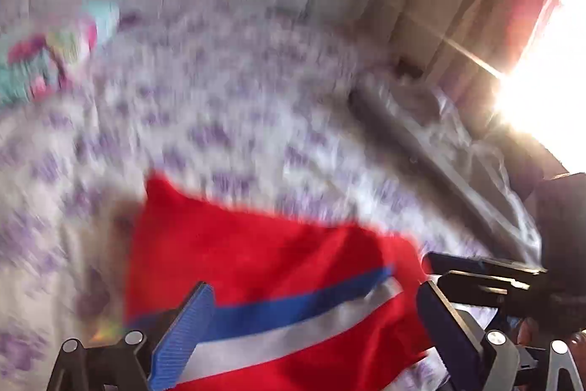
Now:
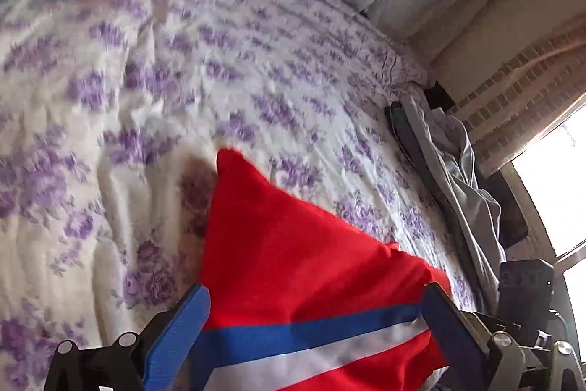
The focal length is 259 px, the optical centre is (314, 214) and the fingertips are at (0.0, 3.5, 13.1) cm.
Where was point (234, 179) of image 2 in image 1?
[152, 203]
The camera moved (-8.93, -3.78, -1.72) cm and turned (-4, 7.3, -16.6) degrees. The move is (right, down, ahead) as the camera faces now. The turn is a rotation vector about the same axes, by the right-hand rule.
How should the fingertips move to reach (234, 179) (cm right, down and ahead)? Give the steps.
Same point in image 1: (152, 203)
Lens distortion: too large to triangulate
Estimated depth ≈ 18.4 cm
Right of the camera ≈ -5.9 cm
Down from the camera ≈ -2.5 cm
From the fingertips = (right, down, depth) − fingertips = (-5.9, -2.5, 18.4) − (0.0, 3.5, 13.1) = (-5.9, -6.0, 5.3) cm
Would closing now pinch that exact spot? no
